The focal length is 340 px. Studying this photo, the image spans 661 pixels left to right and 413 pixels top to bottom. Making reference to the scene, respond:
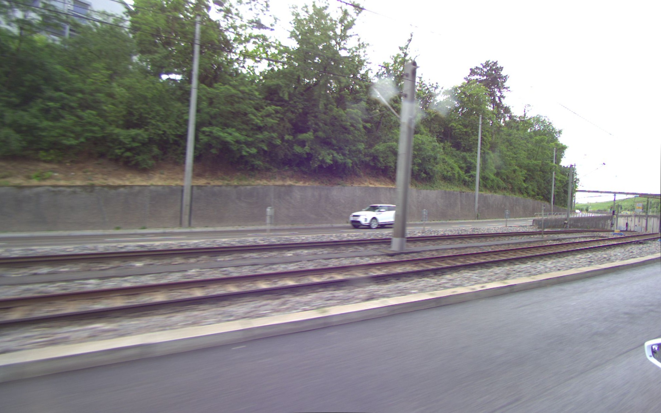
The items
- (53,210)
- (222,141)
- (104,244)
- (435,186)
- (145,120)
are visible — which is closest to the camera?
(104,244)

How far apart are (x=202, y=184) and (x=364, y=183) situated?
13311mm

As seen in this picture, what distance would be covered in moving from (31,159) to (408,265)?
19486 mm

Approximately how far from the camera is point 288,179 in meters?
24.6

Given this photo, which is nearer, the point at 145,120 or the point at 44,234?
the point at 44,234

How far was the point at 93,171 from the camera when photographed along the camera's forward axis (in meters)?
18.2

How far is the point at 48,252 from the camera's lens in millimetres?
9188

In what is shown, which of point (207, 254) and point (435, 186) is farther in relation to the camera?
point (435, 186)

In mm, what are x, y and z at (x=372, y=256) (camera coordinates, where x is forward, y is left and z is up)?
(10490, -1215, -1426)

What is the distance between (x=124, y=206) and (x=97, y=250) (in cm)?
931

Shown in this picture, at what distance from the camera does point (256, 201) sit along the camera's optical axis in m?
21.9

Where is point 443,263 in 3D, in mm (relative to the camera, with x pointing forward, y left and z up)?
(8896, -2903, -1370)

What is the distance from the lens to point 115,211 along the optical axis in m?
17.2

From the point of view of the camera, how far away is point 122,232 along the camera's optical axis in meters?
16.1

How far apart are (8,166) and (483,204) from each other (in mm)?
41020

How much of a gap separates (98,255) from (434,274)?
796 centimetres

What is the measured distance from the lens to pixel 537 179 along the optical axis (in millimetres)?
58379

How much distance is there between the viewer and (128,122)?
20.7 meters

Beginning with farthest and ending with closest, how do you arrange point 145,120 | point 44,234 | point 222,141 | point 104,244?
point 222,141 → point 145,120 → point 44,234 → point 104,244

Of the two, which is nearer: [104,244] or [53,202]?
[104,244]

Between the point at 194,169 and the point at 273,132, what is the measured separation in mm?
5685

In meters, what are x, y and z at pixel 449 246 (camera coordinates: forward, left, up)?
(12.89, -4.41, -1.38)

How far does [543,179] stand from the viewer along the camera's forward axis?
203ft
